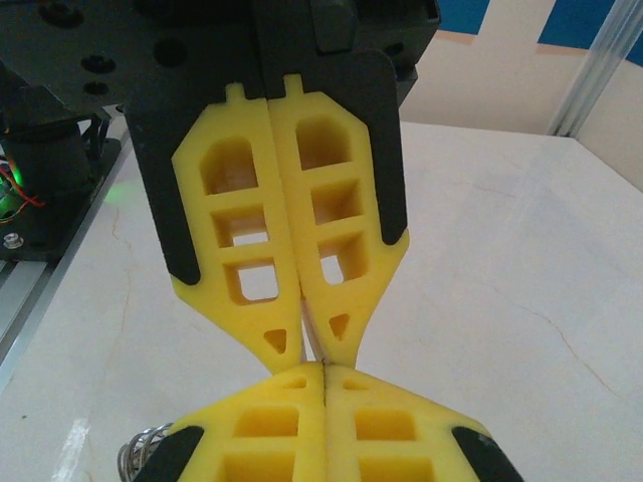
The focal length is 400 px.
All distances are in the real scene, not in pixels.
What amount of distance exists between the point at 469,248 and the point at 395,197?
13.96 inches

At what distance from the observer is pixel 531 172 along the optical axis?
57.0cm

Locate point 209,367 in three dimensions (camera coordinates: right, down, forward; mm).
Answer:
(-75, 86, 268)

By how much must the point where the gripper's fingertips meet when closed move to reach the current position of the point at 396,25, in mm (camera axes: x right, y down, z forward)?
(18, -88, 5)

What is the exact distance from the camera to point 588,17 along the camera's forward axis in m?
0.623

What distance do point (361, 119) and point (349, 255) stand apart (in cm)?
3.3

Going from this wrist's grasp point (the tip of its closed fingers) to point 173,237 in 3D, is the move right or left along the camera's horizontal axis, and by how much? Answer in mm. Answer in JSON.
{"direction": "left", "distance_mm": 31}

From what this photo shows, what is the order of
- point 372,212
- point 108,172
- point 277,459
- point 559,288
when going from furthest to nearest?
1. point 108,172
2. point 559,288
3. point 372,212
4. point 277,459

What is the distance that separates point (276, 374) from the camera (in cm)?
8.9

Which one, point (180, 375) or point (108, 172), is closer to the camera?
point (180, 375)

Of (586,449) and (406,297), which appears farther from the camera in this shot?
(406,297)

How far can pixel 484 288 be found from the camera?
36.7cm

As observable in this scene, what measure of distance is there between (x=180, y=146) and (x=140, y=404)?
221 millimetres

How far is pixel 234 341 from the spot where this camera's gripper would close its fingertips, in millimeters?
206

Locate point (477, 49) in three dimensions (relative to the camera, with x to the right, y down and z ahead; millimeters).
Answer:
(258, -312, 639)

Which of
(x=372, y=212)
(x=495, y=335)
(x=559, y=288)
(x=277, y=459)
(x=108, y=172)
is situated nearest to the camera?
(x=277, y=459)

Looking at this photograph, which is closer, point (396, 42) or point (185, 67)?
point (185, 67)

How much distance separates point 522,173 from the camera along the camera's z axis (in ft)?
1.847

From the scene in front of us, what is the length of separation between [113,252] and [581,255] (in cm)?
47.4

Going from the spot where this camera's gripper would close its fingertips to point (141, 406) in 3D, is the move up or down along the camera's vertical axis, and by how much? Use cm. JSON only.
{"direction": "down", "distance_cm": 6.8}

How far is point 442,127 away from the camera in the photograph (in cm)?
65.3

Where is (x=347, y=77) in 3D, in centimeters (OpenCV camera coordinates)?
(0.5, -3.3, 7.8)

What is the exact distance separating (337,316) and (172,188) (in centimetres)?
4.6

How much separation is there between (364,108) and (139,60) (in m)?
0.048

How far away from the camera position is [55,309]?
28.5 centimetres

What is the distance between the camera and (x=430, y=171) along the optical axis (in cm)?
52.6

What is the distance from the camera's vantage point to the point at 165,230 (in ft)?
0.258
